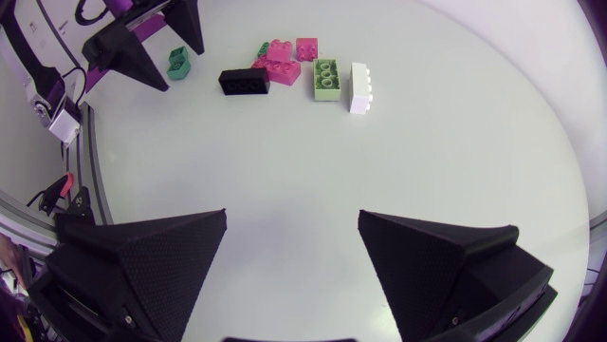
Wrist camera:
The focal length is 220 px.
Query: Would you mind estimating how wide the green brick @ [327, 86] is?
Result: The estimated width of the green brick @ [327, 86] is 1.2 inches.
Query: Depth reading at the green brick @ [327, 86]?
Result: The green brick @ [327, 86] is at a depth of 9.7 inches.
